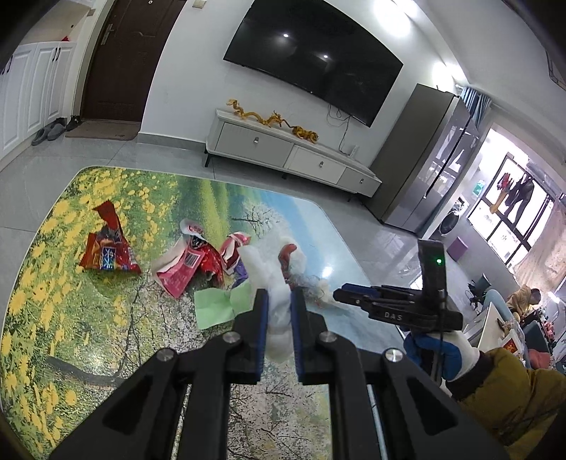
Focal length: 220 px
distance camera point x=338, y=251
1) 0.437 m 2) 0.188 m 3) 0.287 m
1
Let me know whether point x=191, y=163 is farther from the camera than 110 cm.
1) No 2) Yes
2
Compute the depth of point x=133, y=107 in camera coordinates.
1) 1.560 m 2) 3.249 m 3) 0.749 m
1
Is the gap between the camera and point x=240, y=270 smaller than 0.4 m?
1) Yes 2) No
1
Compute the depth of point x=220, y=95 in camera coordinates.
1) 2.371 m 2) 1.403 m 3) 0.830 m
2
